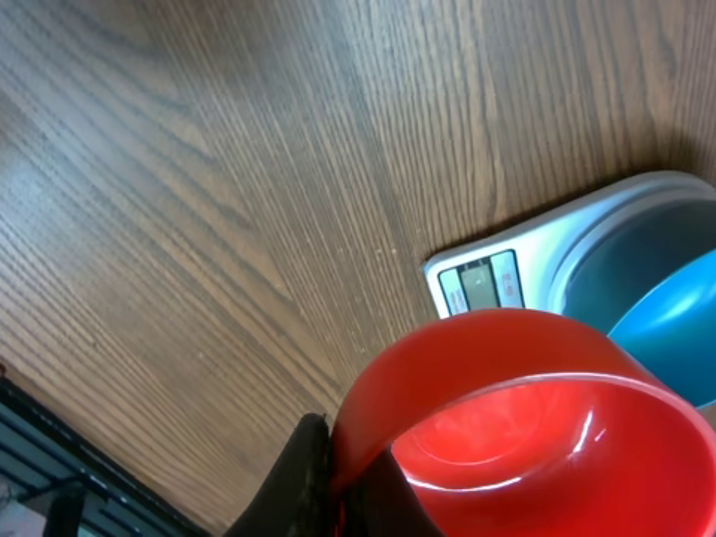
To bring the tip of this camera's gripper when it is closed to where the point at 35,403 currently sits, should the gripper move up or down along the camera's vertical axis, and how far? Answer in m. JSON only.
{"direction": "down", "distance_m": 0.064}

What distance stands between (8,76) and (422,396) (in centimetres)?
25.7

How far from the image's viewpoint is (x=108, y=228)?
0.28 m

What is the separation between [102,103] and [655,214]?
0.32 meters

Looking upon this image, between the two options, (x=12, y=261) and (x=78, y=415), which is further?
(x=78, y=415)

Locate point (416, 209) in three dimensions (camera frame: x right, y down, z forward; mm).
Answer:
(39, -39, 323)

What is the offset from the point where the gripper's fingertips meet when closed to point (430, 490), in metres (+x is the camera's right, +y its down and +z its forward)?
(0.019, 0.014, 0.010)

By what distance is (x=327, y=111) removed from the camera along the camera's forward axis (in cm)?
27.0

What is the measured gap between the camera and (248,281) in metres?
0.33

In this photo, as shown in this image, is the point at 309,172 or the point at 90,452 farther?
the point at 90,452

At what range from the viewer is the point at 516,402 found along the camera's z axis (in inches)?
3.80

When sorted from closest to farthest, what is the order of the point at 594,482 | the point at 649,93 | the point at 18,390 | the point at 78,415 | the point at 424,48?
1. the point at 594,482
2. the point at 424,48
3. the point at 649,93
4. the point at 18,390
5. the point at 78,415

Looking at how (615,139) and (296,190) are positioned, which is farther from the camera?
(615,139)

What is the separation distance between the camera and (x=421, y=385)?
76mm

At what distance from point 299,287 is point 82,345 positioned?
15.3cm

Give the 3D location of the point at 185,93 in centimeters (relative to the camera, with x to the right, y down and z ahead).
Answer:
(-8.9, -9.0, 24.7)

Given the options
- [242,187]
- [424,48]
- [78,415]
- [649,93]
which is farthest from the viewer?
[78,415]

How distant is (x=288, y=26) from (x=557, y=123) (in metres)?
0.18

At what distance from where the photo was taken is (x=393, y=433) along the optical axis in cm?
7.2

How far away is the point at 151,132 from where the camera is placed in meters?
0.25

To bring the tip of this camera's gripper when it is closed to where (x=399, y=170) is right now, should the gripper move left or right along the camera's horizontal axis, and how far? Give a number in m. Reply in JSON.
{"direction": "right", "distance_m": 0.029}

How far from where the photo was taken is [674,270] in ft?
0.85

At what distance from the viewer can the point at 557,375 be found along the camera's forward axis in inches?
2.75

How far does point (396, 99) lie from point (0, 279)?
0.846ft

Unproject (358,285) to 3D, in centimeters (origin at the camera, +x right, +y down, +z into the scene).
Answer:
(0.0, 1.2, 35.1)

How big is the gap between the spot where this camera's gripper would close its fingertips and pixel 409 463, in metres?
0.02

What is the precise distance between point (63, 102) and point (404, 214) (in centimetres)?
20.3
